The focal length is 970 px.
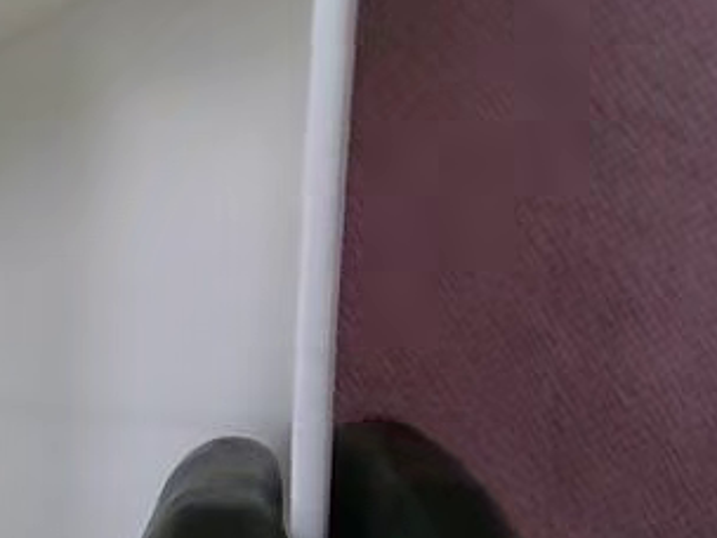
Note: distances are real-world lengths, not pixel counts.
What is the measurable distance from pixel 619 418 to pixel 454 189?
1.29 inches

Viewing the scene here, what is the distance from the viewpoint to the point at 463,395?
11.5 centimetres

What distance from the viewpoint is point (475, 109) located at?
120mm

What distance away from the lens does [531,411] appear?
11.4 centimetres

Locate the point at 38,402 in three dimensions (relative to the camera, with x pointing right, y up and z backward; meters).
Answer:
(-0.046, -0.019, -0.135)

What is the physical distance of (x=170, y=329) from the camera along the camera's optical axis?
0.13 m

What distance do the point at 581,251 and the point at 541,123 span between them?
16 mm

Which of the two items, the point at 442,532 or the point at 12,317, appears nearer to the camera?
the point at 442,532

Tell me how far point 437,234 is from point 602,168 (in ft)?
0.07

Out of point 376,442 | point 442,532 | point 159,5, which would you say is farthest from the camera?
point 159,5

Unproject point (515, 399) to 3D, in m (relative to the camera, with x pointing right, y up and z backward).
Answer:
(0.018, -0.015, -0.115)

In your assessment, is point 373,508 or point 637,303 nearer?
point 373,508

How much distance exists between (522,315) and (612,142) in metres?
0.02

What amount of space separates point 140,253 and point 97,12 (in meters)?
0.03

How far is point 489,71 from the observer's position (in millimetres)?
120

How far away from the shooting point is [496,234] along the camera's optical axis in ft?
0.39

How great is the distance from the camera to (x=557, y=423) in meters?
0.11

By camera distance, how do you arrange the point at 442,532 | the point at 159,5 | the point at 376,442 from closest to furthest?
the point at 442,532 < the point at 376,442 < the point at 159,5

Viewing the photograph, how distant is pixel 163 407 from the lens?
13.0 cm

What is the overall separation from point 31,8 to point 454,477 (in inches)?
3.50

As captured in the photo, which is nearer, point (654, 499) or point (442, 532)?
point (442, 532)

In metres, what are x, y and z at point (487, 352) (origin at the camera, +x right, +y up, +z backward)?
(0.015, -0.010, -0.116)

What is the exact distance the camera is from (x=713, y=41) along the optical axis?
0.12 metres
